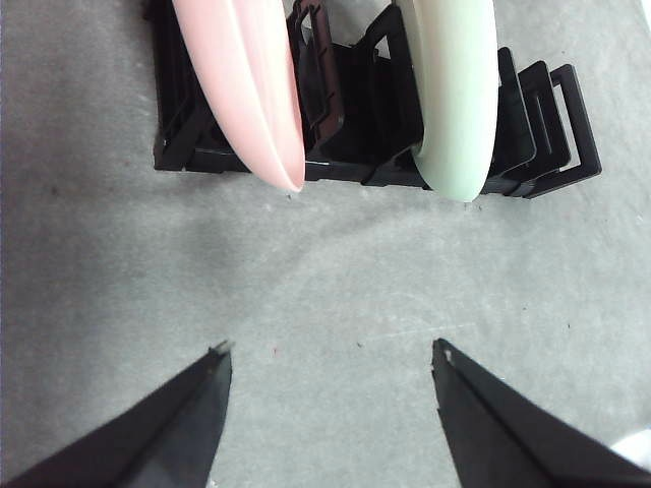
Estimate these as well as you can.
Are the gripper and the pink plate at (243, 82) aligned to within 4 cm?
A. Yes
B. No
B
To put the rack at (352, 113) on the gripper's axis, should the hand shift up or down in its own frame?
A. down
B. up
B
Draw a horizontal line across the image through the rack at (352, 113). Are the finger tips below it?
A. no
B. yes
B
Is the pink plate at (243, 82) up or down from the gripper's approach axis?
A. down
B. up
B
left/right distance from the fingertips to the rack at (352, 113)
right: 1.4 cm
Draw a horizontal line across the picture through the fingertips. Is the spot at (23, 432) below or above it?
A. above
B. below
B
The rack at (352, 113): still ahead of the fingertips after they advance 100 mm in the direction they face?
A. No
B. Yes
B
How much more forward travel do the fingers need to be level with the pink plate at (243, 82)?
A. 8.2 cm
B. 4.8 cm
A
